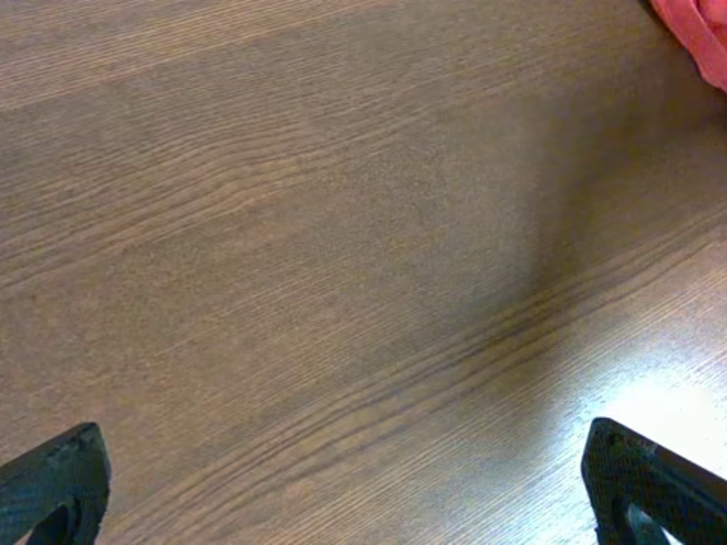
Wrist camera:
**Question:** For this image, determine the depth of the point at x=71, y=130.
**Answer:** 28.4 cm.

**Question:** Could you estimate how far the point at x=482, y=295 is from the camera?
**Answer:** 32.9 cm.

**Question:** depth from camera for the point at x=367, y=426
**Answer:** 29.0 cm.

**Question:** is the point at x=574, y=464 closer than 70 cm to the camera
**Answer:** Yep.

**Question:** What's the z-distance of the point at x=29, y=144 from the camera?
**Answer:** 27.6 cm.

